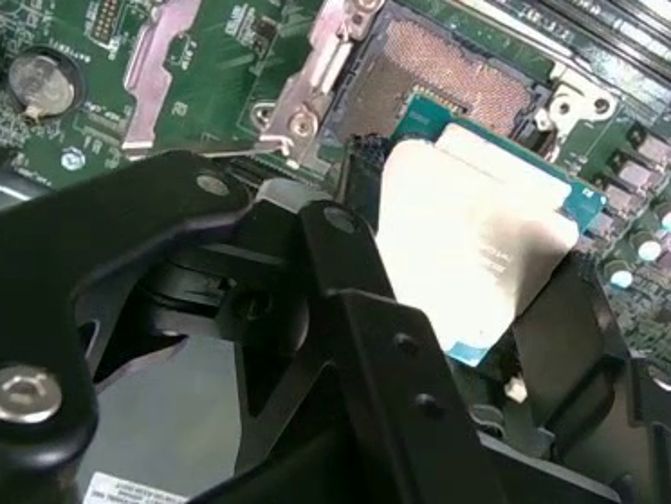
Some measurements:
Of the spot at 460,26 and the spot at 670,261, which one is farther from the camera?
A. the spot at 670,261
B. the spot at 460,26

A

I'm trying to figure out if the spot at 670,503 or the spot at 51,134 is closer to the camera. Which?
A. the spot at 51,134
B. the spot at 670,503

B

I'd like the distance from the camera to the spot at 334,156.
A. 40.4 cm
B. 24.5 cm

B

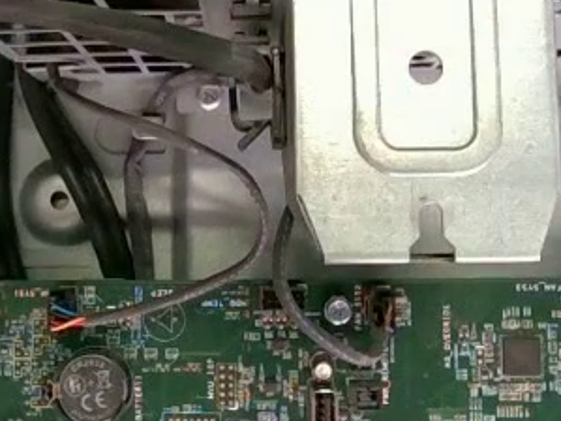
I'm trying to figure out if the spot at 518,155 or the spot at 132,418 is closer to the camera. Which?
A. the spot at 132,418
B. the spot at 518,155

B

I'd like the distance from the camera to the spot at 556,393.
A. 43.1 cm
B. 22.1 cm

B

